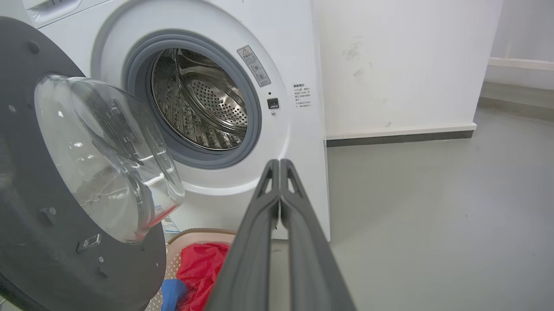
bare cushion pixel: Not in frame
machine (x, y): (294, 142)
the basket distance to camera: 25 in
